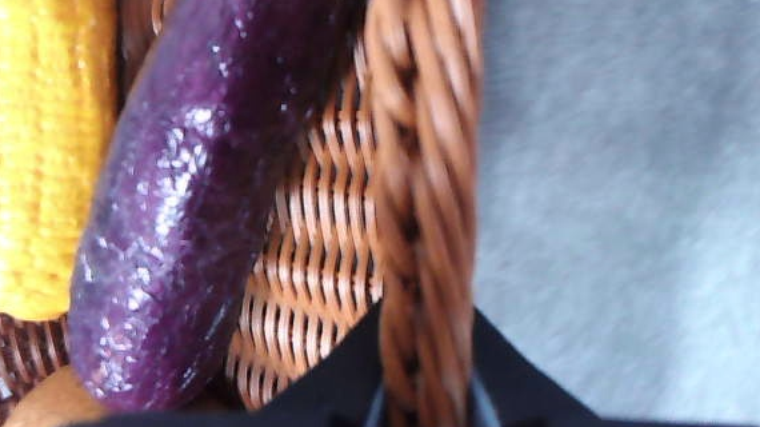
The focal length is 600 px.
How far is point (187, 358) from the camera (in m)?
0.156
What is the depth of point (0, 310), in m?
0.173
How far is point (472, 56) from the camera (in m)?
0.081
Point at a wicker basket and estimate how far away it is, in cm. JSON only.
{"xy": [318, 278], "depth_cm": 16.8}
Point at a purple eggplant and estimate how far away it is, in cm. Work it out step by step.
Location: (238, 68)
Edges: (120, 117), (276, 179)
Span in pixels = √((276 − 120)² + (179 − 117)²) = 168 px
Real span ≈ 3.9 cm
Depth = focal length × real span ÷ span in pixels = 600 × 3.9 ÷ 168 = 13.9 cm
